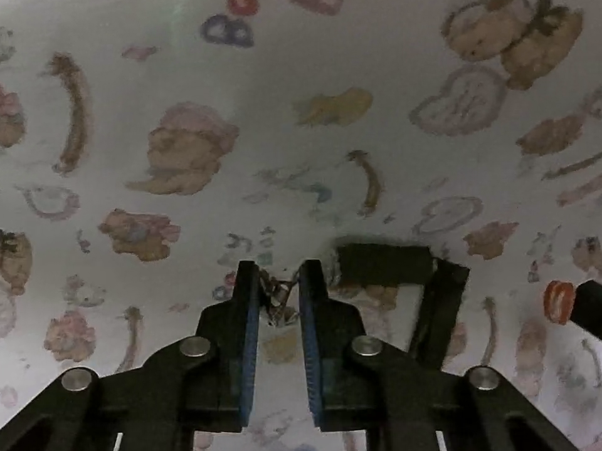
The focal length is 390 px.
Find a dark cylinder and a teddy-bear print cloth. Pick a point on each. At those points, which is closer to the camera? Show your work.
Dark cylinder: pixel (386, 264), depth ≈ 16.0 cm
Teddy-bear print cloth: pixel (339, 56), depth ≈ 7.6 cm
Depths: 7.6 < 16.0
Closer to the camera: teddy-bear print cloth
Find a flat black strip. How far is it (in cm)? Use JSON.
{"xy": [439, 307], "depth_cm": 15.8}
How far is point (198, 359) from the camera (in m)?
0.07
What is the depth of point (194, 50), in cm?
7.4
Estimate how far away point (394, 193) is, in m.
0.13
